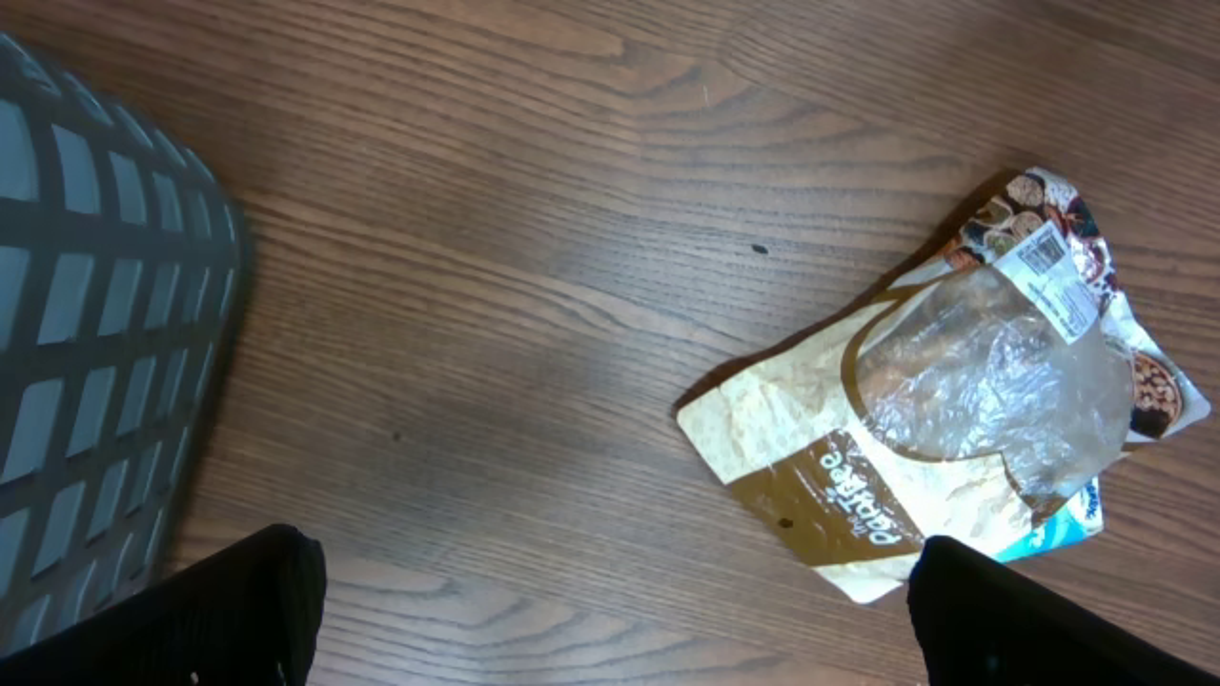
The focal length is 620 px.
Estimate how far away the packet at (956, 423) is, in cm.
29.7
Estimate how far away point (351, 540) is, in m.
0.31
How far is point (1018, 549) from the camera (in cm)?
29.8
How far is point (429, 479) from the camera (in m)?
0.31
